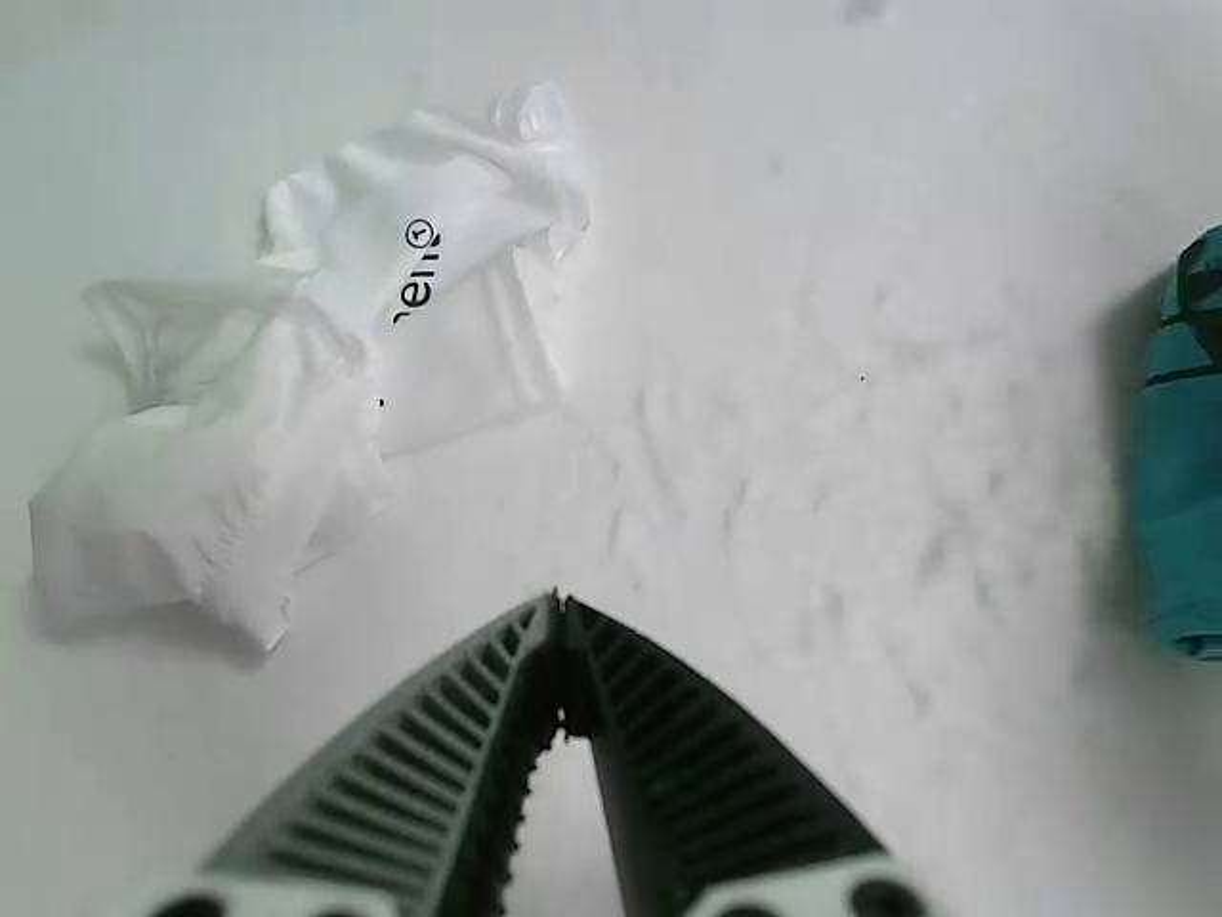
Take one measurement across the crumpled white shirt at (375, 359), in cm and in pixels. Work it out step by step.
Physical size: about 22.6 cm
Opposite edges: (33, 551), (576, 247)
Apparent size = sqrt((576 - 33)^2 + (551 - 247)^2) = 622 px
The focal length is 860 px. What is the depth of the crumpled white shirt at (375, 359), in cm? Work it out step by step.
Distance = focal length * physical size / apparent size = 860 * 22.6 / 622 = 31.2 cm
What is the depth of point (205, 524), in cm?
28.7
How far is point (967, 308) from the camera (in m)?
0.317
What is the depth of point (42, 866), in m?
0.313
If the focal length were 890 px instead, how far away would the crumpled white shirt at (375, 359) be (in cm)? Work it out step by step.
Distance = focal length * physical size / apparent size = 890 * 22.6 / 622 = 32.3 cm
